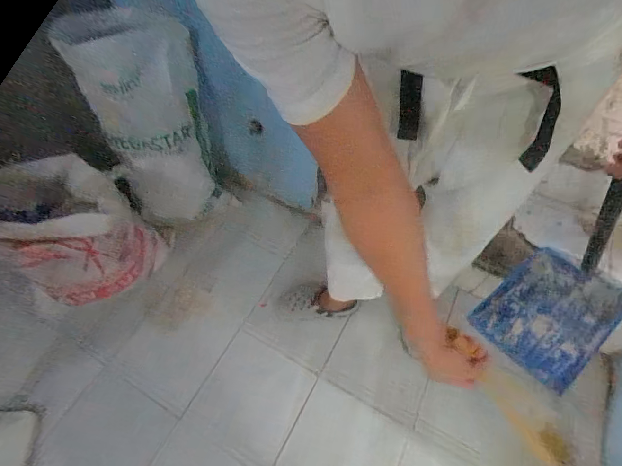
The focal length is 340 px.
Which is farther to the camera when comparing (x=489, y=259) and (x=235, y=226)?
(x=235, y=226)

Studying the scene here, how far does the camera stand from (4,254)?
0.577 metres

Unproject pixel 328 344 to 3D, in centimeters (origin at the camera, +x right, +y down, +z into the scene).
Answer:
(5.7, 35.4, 106.3)

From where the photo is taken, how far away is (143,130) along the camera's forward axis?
0.965 m

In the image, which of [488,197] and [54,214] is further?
[54,214]

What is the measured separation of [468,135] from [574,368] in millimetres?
574

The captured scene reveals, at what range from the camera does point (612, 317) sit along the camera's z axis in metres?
0.692

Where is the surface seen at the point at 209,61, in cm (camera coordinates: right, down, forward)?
(-29.1, -49.0, 97.1)

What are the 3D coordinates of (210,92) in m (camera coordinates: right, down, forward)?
(-0.291, -0.408, 0.982)

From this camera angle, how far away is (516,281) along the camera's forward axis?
82.7cm

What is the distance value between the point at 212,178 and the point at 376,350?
806 mm

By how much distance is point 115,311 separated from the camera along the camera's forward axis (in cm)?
98.7

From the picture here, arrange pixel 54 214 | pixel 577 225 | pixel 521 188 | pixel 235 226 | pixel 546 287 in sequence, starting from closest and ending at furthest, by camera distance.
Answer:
pixel 521 188 → pixel 54 214 → pixel 546 287 → pixel 577 225 → pixel 235 226

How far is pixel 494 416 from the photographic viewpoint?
0.957 meters

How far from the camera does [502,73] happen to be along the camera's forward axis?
399 mm

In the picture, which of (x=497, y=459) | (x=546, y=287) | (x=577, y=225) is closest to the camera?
(x=546, y=287)

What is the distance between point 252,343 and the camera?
105.9 cm

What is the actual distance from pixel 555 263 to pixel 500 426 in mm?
503

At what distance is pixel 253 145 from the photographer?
118.5 cm

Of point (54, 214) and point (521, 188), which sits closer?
point (521, 188)

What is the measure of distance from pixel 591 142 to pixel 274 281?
106.3cm

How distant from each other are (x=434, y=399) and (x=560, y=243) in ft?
1.971

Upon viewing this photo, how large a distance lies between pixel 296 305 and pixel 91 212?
0.623 metres
